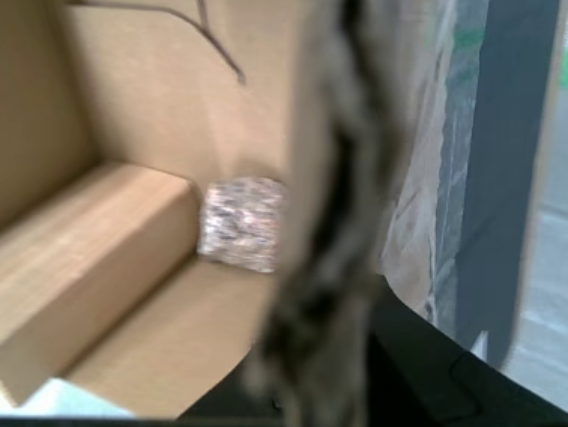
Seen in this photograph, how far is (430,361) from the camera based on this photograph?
0.071 m

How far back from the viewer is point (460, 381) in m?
0.066

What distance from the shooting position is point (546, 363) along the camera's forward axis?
278 mm

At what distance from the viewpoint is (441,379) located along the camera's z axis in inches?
2.62

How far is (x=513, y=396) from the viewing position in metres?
0.063

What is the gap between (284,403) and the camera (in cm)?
6.2

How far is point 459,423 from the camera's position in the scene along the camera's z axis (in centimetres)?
5.7

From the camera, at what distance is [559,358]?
27.5cm

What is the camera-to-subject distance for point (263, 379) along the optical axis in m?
0.067
